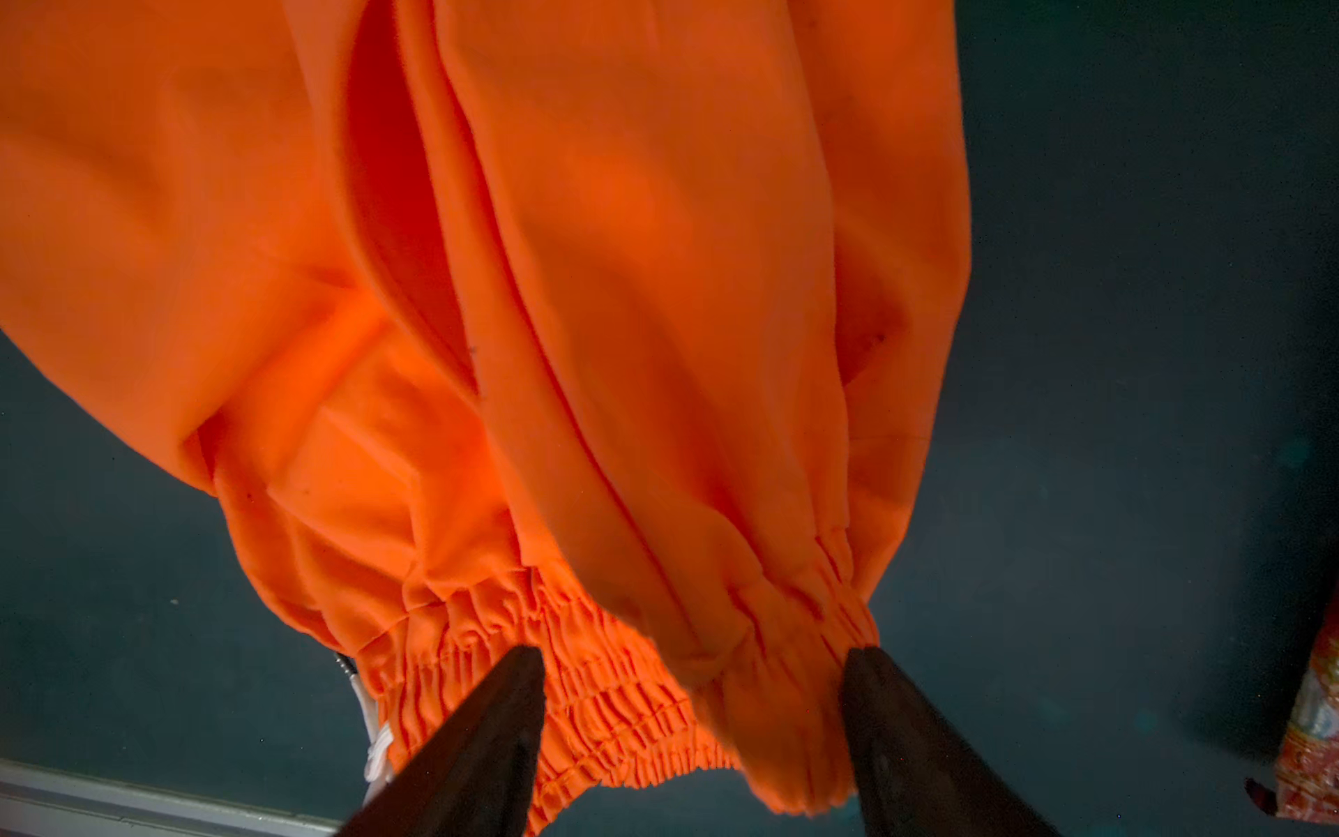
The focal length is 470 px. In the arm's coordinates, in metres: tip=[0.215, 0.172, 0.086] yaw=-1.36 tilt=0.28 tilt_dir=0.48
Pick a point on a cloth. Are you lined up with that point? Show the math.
Cloth: at (509, 286)
Going straight down, the gripper lands at: (675, 682)
Error right in the image ≈ -0.036 m
Error up in the image ≈ 0.073 m
Image right, in the arm's axes = (cos(yaw), sin(yaw)) = (cos(-1.36), sin(-1.36)) = (0.209, -0.978)
Image up, in the arm's axes = (-sin(yaw), cos(yaw)) = (0.978, 0.209)
Move = error right · image right + error up · image up = -0.036 · (0.209, -0.978) + 0.073 · (0.978, 0.209) = (0.064, 0.050) m
Target = tip + move = (0.215, 0.172) + (0.064, 0.050) = (0.279, 0.222) m
Length of the move = √(0.064² + 0.050²) = 0.081 m
Lined up (within 0.02 m)? 0.081 ≥ 0.02, so no
